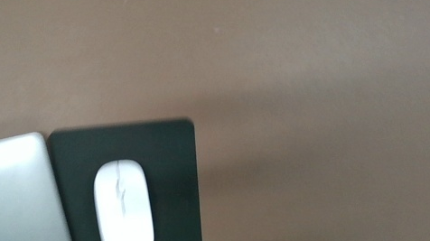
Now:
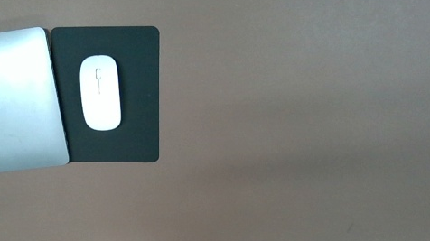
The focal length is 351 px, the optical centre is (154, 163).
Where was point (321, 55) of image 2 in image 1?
[395, 132]
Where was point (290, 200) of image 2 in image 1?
out of view
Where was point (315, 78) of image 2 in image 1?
[391, 160]
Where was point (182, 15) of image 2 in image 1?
[222, 101]
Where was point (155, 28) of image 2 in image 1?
[189, 120]
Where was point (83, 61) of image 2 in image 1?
[98, 171]
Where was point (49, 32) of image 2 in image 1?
[47, 136]
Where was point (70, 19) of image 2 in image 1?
[75, 118]
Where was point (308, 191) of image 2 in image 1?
out of view
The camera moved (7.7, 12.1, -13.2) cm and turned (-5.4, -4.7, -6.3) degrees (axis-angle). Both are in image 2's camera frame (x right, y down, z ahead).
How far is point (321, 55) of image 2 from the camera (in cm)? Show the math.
Match in image 1: (395, 132)
Lens distortion: small
Corrected for the turn = (395, 132) rotated by (5.4, 4.7, 6.3) degrees = (447, 126)
Parallax in x = 447 - 321 = 126 px
Pixels from centre = 447 - 154 = 293 px
Depth = (focal length * move right - pixels from centre * move ahead) / parallax = (351 * 7.7 - 293 * (-13.2)) / 126 = (2702.7 - (-3867.6)) / 126 = 6570.3 / 126 = 52.1 cm
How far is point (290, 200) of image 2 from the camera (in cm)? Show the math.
Match in image 1: out of view, so can't triangulate
Depth ~ 58.1 cm
